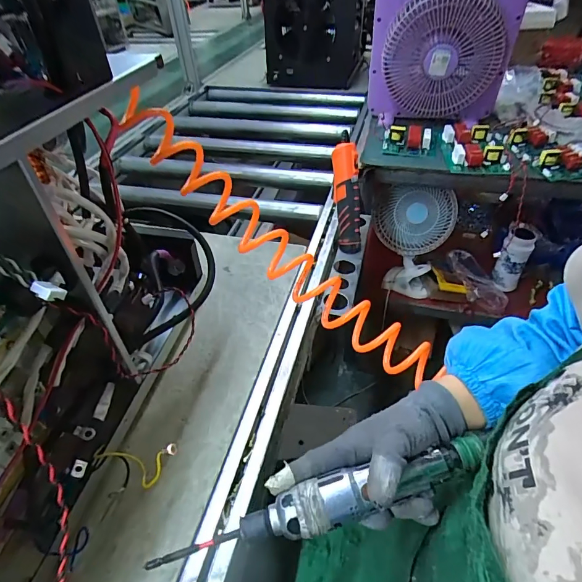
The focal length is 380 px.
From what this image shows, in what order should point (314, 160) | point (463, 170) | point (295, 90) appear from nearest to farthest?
point (463, 170) → point (314, 160) → point (295, 90)

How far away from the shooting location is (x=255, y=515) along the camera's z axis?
32.7 cm

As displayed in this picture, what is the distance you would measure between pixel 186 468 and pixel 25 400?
0.174m

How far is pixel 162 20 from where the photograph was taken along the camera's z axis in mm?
1848

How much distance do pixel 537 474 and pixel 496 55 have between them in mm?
960

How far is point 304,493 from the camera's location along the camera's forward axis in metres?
0.319

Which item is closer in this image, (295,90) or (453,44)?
(453,44)

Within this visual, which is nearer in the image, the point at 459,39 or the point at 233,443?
the point at 233,443

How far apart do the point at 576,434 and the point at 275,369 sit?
357mm

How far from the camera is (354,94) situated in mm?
1248

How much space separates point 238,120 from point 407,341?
0.843 metres

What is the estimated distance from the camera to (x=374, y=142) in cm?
91.5

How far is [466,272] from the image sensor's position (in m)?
1.068

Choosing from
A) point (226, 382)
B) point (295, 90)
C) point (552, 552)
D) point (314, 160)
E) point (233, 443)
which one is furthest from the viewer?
point (295, 90)

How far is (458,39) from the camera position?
831 mm

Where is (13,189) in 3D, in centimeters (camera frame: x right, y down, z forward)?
(-23.4, -8.6, 32.3)

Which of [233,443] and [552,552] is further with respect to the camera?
[233,443]

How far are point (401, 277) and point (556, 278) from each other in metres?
0.445

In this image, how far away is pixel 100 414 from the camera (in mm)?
423

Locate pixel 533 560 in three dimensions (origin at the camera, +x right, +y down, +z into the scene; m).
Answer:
(0.118, 0.131, 0.187)

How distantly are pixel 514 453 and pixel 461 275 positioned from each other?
0.918 m

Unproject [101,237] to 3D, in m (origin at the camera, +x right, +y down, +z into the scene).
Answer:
(-0.187, -0.053, 0.378)

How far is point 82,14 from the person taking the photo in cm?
31.5
